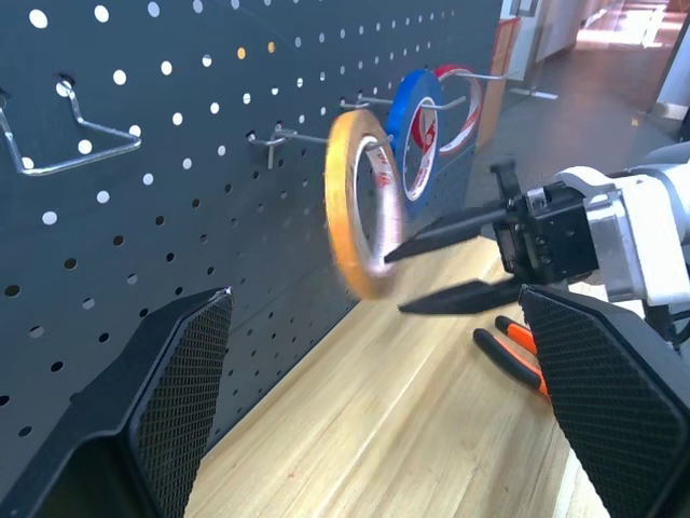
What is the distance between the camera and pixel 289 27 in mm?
252

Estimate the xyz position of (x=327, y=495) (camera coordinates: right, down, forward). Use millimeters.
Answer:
(-11, 161, 290)

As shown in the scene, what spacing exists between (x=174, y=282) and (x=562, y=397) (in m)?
0.21

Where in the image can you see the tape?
[360, 204]

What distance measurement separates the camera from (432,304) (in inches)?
10.09

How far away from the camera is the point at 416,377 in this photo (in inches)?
14.85

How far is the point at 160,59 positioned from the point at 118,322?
133 millimetres

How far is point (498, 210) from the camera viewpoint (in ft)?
0.81

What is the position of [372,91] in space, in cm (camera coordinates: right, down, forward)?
(2.4, -14.4, 35.6)

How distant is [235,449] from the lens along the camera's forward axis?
0.32m

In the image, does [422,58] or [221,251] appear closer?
[221,251]

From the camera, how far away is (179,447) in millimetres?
70

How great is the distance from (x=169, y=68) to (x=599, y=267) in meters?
0.23

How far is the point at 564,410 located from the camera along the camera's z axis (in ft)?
0.28

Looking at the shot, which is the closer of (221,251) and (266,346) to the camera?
(221,251)

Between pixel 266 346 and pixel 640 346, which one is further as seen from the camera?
pixel 266 346

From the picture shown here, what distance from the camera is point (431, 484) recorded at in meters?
0.30

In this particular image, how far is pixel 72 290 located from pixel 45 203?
0.149 feet
